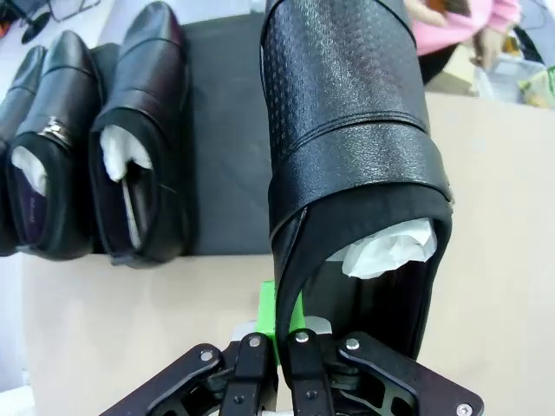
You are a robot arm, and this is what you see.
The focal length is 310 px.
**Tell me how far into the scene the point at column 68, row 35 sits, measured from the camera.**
About 11.0 inches from the camera.

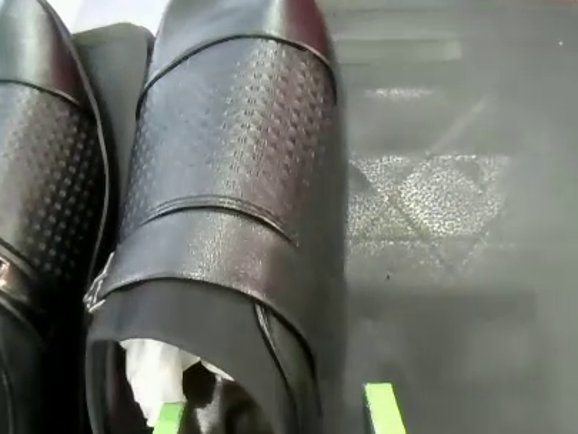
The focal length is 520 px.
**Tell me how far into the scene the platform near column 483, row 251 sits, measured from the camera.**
About 8.0 inches from the camera.

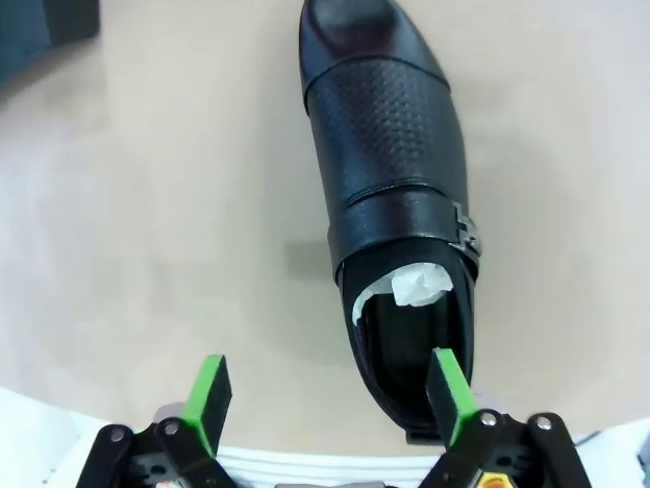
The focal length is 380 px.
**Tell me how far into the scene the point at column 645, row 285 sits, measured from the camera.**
About 8.9 inches from the camera.

